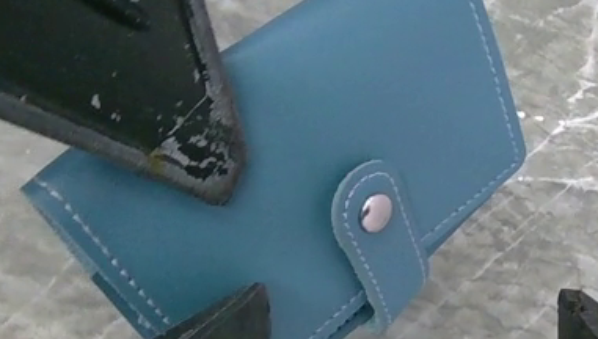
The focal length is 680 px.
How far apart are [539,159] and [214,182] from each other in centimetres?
24.6

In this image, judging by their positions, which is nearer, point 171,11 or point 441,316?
point 171,11

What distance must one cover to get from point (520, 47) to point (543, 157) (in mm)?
63

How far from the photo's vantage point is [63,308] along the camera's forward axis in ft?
0.94

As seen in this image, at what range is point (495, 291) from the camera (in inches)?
12.31

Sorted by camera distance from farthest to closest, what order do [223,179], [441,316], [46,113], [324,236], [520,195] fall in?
1. [520,195]
2. [441,316]
3. [324,236]
4. [223,179]
5. [46,113]

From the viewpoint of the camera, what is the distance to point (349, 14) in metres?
0.15

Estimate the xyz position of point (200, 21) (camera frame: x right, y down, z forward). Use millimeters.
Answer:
(-16, -26, 126)

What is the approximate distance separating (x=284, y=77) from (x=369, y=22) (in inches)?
0.94

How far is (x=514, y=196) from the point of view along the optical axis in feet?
1.08

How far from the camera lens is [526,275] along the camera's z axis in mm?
317

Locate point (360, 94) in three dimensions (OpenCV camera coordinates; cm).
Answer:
(1.4, -1.7, 15.5)

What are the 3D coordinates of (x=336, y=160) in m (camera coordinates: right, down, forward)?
(0.009, -0.002, 0.156)

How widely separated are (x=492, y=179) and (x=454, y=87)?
0.101 ft

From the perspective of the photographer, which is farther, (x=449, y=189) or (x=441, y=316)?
(x=441, y=316)

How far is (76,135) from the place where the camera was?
0.393ft

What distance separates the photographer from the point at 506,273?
1.037 feet

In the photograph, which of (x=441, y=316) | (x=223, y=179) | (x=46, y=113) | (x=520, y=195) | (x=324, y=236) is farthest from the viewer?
(x=520, y=195)

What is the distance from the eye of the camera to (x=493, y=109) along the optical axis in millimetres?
175

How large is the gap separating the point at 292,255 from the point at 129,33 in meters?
0.06

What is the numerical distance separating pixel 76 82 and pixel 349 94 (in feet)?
0.19

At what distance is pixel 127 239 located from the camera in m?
0.14

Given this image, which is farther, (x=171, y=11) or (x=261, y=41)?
(x=261, y=41)
